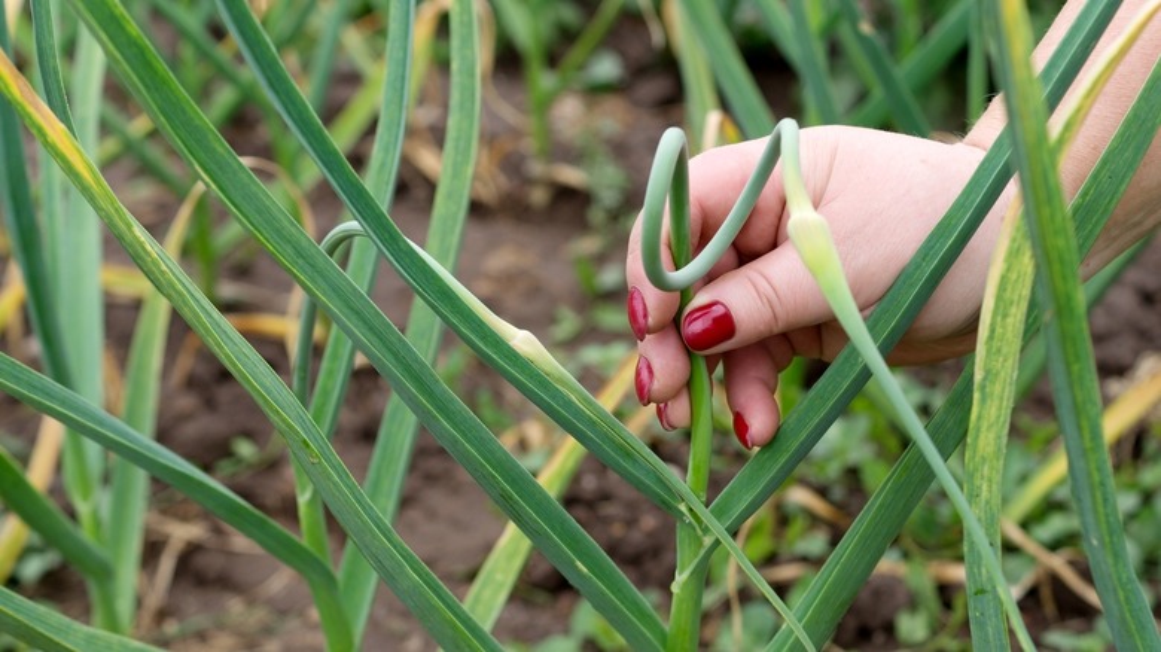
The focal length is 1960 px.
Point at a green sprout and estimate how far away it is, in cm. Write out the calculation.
Pixel: (816, 265)
Endpoints: (664, 136), (1030, 645)
Apparent size = sqrt((1030 - 664)**2 + (645 - 136)**2) = 627 px
Physical size ~ 26.0 cm
Distance = focal length * physical size / apparent size = 1960 * 26.0 / 627 = 81.3 cm
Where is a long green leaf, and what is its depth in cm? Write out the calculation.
Pixel: (993, 417)
Endpoints: (978, 643), (1011, 209)
Apparent size = sqrt((1011 - 978)**2 + (643 - 209)**2) = 435 px
Physical size ~ 18.7 cm
Distance = focal length * physical size / apparent size = 1960 * 18.7 / 435 = 84.3 cm
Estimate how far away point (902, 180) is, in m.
1.019
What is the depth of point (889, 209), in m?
1.013
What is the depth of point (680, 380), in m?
1.007
